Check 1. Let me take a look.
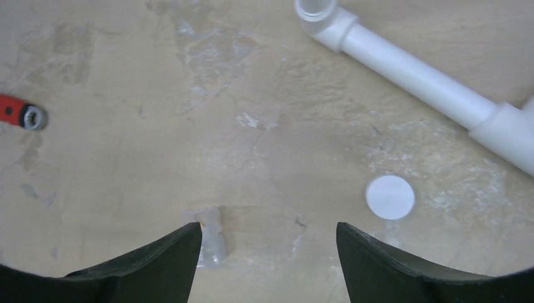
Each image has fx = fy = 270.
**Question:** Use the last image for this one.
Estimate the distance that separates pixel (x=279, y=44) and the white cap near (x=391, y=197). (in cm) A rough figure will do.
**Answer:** About 18 centimeters.

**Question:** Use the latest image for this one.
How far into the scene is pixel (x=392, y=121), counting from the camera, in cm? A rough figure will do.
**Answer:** Roughly 25 centimeters.

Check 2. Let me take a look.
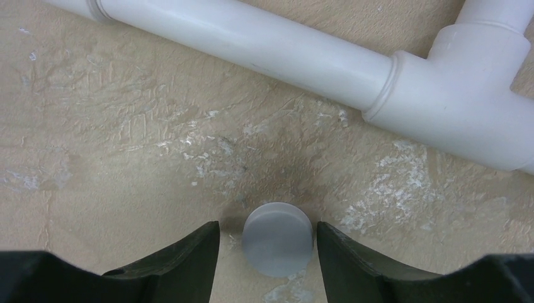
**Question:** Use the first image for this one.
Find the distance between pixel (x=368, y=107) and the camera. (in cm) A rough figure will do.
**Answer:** That's 25 centimeters.

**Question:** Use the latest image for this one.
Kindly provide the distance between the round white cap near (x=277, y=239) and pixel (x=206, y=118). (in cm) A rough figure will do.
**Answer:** My estimate is 7 centimeters.

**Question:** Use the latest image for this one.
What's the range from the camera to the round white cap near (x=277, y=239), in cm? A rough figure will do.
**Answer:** About 14 centimeters.

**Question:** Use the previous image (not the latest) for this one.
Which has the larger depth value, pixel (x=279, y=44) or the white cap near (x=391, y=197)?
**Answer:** Farther: pixel (x=279, y=44)

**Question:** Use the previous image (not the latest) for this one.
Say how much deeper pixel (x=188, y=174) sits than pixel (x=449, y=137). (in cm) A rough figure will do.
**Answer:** Something like 7 centimeters.

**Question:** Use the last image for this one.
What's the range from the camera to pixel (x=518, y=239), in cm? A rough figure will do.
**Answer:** That's 15 centimeters.

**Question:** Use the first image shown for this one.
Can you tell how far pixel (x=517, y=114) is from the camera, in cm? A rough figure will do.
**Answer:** Maybe 19 centimeters.

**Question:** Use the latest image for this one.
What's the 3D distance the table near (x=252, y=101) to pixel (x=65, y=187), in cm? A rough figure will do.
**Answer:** It's about 12 centimeters.

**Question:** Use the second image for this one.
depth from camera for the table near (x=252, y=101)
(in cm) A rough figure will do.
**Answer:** Looks like 14 centimeters.

